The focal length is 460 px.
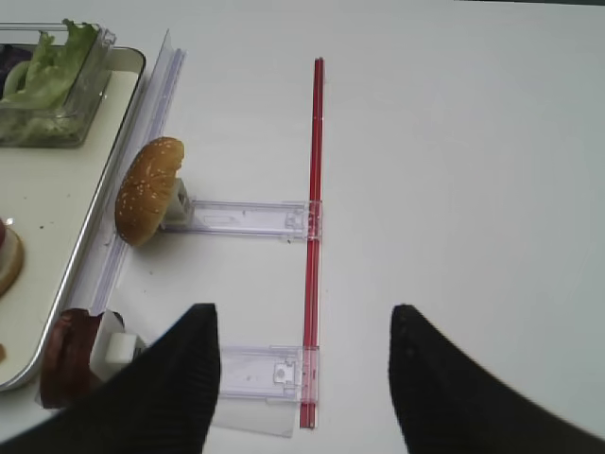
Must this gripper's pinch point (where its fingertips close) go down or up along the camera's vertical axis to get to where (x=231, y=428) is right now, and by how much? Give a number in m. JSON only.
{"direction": "down", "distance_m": 0.112}

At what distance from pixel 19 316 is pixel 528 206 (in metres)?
0.433

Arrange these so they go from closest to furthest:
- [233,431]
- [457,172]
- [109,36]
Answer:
[233,431], [457,172], [109,36]

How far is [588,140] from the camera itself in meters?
0.470

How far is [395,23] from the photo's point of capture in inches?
22.89

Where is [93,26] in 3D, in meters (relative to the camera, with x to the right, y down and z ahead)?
(-0.212, -0.185, 0.464)

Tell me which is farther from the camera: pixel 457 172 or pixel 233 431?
pixel 457 172

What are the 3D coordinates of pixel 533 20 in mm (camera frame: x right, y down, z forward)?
(288, -242, 586)

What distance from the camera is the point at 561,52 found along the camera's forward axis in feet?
1.805

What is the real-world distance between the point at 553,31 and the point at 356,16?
24.2 centimetres

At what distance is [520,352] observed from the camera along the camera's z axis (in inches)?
13.60

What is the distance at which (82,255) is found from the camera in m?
0.379

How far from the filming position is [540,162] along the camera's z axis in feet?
1.485

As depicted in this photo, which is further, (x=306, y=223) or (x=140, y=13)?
(x=140, y=13)

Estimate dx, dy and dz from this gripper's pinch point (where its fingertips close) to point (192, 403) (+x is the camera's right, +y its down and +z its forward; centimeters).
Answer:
(-2.3, 0.7, -2.2)

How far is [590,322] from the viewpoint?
0.360 meters

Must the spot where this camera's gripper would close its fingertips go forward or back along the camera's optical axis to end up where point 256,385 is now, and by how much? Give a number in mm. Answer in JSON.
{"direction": "forward", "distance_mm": 209}

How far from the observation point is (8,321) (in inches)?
13.77

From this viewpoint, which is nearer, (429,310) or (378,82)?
(429,310)

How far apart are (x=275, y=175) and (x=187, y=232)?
0.322 feet

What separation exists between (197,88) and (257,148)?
11.2cm

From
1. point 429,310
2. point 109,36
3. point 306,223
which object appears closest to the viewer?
point 429,310

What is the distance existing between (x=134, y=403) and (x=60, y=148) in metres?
0.440

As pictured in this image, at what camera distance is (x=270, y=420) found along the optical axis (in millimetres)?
315

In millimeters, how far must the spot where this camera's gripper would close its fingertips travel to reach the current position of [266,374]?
231

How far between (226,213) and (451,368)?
1.124 ft

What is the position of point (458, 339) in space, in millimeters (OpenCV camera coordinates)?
(116, 95, 350)
